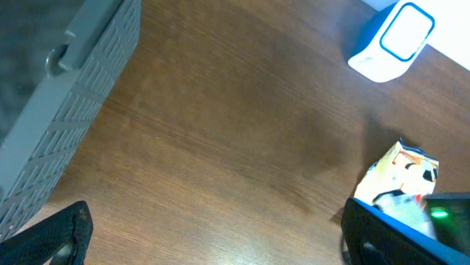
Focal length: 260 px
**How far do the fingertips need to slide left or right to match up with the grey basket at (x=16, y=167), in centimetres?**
Left 11.7 cm

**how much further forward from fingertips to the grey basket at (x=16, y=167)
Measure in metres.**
0.049 m

